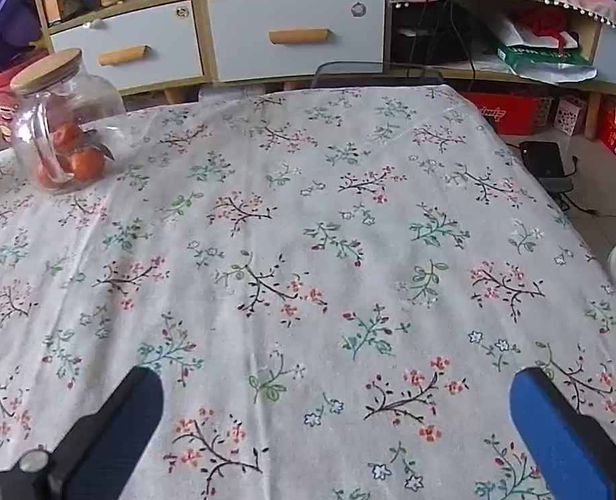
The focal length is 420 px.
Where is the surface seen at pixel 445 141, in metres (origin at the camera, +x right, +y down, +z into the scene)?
(0.140, -0.112, 0.401)

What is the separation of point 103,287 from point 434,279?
0.790 feet

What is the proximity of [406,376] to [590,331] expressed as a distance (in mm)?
135

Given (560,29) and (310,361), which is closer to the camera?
(310,361)

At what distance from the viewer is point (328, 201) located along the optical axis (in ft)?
1.13

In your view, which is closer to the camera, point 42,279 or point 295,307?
point 295,307

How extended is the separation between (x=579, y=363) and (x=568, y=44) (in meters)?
0.95

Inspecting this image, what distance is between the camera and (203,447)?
204 mm

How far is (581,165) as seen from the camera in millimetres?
912

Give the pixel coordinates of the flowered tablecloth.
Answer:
(283, 263)

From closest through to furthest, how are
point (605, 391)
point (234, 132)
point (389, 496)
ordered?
point (389, 496) < point (605, 391) < point (234, 132)

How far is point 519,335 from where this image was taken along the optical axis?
0.24 metres

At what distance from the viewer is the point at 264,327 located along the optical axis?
25.9 cm

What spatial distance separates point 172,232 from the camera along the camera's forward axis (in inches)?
12.97

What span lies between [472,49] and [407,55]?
21.2cm

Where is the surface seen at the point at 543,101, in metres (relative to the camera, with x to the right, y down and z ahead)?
(0.650, -0.422, 0.977)

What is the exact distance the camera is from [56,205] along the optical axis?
1.201 feet

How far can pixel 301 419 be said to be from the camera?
21.4cm
